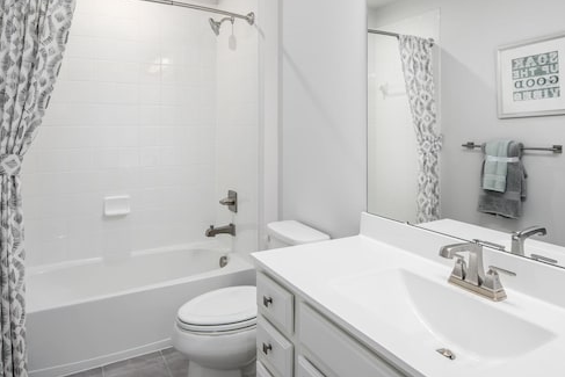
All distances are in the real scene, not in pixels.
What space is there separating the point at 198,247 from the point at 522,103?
2472 mm

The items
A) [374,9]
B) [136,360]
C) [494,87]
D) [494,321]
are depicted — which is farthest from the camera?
[136,360]

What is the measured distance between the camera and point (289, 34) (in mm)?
2233

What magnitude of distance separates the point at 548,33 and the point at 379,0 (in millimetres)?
713

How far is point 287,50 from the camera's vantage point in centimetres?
227

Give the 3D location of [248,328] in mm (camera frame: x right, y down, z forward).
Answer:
(-151, 624, 1686)

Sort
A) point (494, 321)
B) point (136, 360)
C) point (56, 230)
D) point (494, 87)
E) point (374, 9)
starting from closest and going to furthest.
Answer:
point (494, 321), point (494, 87), point (374, 9), point (136, 360), point (56, 230)

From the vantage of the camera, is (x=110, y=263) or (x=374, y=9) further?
(x=110, y=263)

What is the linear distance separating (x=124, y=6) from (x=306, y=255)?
2.37 meters

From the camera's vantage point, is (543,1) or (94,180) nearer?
(543,1)

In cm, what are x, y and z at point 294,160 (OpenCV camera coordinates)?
(7, -17, 227)

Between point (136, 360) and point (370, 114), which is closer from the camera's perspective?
point (370, 114)

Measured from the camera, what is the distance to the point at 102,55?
2.64 m

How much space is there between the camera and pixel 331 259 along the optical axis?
1.36 metres

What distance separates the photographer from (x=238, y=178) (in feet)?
9.07

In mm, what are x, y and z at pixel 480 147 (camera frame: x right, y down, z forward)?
(652, -134, 1248)

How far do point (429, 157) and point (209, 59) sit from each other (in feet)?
7.14

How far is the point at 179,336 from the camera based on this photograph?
168cm

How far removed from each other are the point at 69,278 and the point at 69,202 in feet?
1.74

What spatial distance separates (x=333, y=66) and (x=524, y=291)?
1.27 meters

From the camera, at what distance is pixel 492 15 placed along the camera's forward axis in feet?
3.89

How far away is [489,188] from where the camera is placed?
1.22m

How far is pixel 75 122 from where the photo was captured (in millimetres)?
2599
